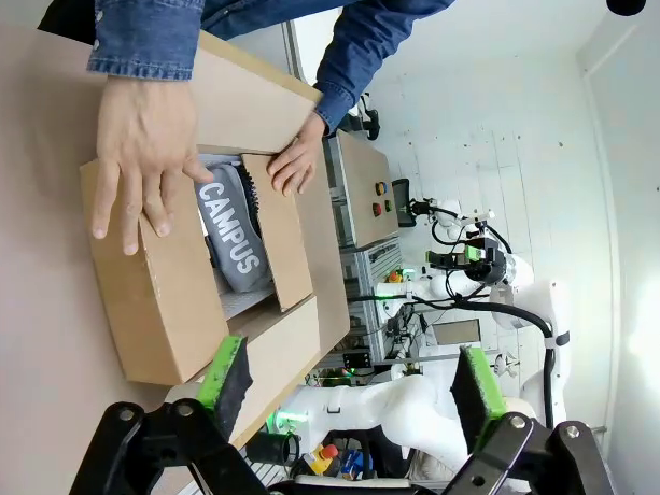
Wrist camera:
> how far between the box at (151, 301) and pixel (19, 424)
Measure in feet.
0.6 ft
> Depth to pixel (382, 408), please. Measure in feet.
Somewhere near 2.9 ft.
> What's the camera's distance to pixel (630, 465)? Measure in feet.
Pixel (630, 465) sits about 7.5 ft away.
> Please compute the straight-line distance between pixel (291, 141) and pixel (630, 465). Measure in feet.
They're about 12.4 ft apart.
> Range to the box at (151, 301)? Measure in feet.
About 1.2 ft.
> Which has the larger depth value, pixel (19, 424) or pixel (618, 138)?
Farther: pixel (618, 138)
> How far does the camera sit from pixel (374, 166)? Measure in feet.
Pixel (374, 166) sits about 7.7 ft away.
